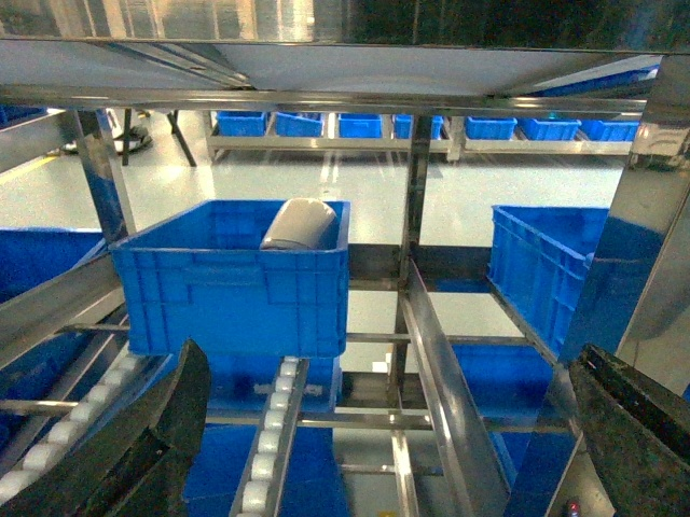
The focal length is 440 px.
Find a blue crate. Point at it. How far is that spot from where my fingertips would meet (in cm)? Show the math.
Where the fingertips would meet: at (392, 365), depth ≈ 10.0 cm
Blue crate: at (197, 277), depth ≈ 58.3 cm
Forward = object depth - fingertip depth = 58.3 - 10.0 = 48.3 cm
Right of the fingertips ≈ -21.9 cm
Down from the fingertips ≈ -0.9 cm
Total distance = √(forward² + right² + down²) = √(48.3² + (-21.9)² + (-0.9)²) = 53.0 cm
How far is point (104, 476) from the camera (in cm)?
6.7
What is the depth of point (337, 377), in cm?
104.5
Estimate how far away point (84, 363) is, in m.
0.944
